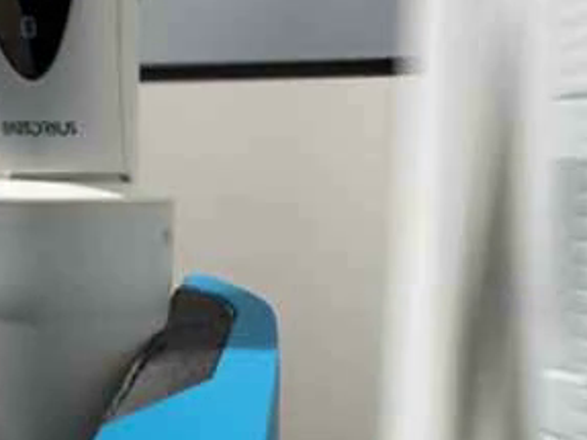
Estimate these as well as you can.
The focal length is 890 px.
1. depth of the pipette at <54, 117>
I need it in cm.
11.5 centimetres
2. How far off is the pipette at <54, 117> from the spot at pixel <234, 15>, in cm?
24.7 centimetres
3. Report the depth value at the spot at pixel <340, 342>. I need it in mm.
961 millimetres
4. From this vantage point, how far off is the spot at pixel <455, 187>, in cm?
31.5 centimetres
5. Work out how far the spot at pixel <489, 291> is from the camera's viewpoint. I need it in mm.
362 millimetres
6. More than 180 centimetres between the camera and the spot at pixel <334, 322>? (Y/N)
N
